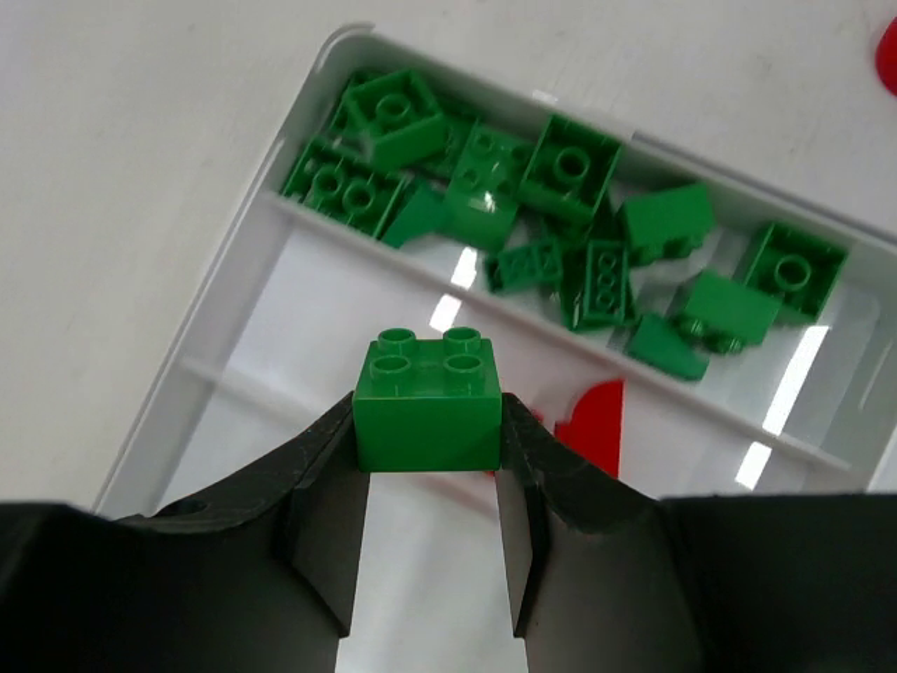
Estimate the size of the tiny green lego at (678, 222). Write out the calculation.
Physical size: about 3.4 cm
Edges: (626, 233), (713, 215)
Size in the image = sqrt((713 - 626)^2 + (233 - 215)^2) = 89 px
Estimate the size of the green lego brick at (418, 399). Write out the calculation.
Physical size: about 3.1 cm
Edges: (353, 400), (500, 398)
Size in the image = sqrt((500 - 353)^2 + (400 - 398)^2) = 147 px
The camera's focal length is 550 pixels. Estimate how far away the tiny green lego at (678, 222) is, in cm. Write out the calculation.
Distance = focal length * physical size / size in the image = 550 * 3.4 / 89 = 21.0 cm
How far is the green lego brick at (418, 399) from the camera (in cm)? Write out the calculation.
Distance = focal length * physical size / size in the image = 550 * 3.1 / 147 = 11.6 cm
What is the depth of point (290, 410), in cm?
25.8
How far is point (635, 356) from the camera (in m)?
0.229
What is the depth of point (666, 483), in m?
0.237
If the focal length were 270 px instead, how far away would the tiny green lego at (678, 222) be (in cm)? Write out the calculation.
Distance = focal length * physical size / size in the image = 270 * 3.4 / 89 = 10.3 cm
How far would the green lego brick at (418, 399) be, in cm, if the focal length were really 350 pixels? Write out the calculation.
Distance = focal length * physical size / size in the image = 350 * 3.1 / 147 = 7.4 cm
